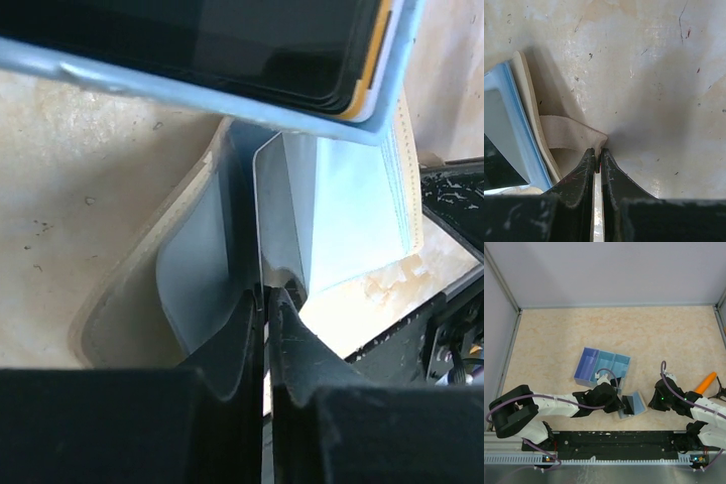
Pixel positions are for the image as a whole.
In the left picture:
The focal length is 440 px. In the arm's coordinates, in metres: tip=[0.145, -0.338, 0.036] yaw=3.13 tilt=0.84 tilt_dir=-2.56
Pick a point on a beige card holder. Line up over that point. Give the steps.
Beige card holder: pixel (134, 302)
Spot straight below the gripper: (222, 273)
Offset right in the image ≈ -0.041 m
Offset up in the image ≈ 0.012 m (measured parallel to the ground, though from here the point appears below the landing spot)
Image right, in the arm's axes = (cos(yaw), sin(yaw)) = (cos(3.13), sin(3.13)) = (-1.000, 0.012)
Image up, in the arm's axes = (-sin(yaw), cos(yaw)) = (-0.012, -1.000)
Move = offset right * image right + offset up * image up = -0.041 * (-1.000, 0.012) + 0.012 * (-0.012, -1.000) = (0.041, -0.012) m
Target = tip + move = (0.145, -0.338) + (0.041, -0.012) = (0.186, -0.350) m
Length of the move = sqrt(0.041^2 + (-0.012)^2) = 0.043 m
Lined up to begin with (within 0.02 m)? 0.043 >= 0.02, so no
